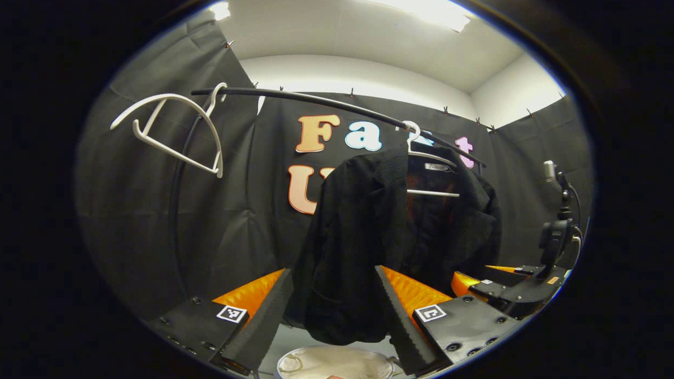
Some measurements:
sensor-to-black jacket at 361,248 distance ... 36.2 centimetres.
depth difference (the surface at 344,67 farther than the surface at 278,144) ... 33.1 centimetres.
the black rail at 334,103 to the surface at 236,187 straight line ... 92.1 centimetres.
